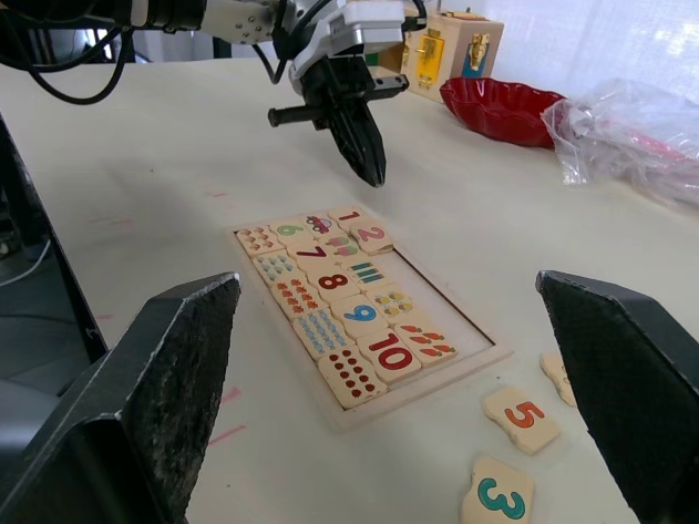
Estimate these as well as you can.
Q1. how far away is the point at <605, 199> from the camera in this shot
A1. 48.9 centimeters

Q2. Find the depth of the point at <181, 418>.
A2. 6.9 centimeters

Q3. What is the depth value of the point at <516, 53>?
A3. 88.1 centimeters

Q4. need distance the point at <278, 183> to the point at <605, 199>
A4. 36.9 centimeters

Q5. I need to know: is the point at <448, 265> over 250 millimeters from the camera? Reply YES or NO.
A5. YES

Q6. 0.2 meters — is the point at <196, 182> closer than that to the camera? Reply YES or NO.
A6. NO

